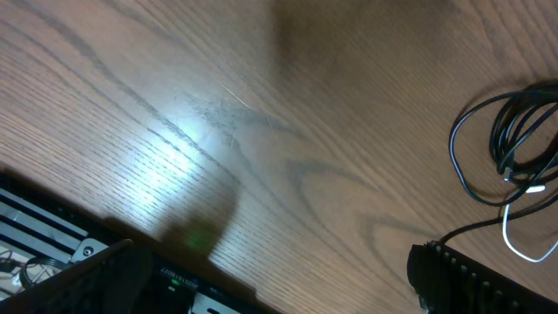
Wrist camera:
Q1. how much to nudge the hand left or right for the black coil at (514, 144)
A) right by 10.0 inches
B) left by 10.0 inches
A1. A

Q2. In this picture, how far from the camera is the black coil at (514, 144)?
A) 18.3 inches
B) 12.0 inches
C) 7.9 inches
D) 27.8 inches
A2. B

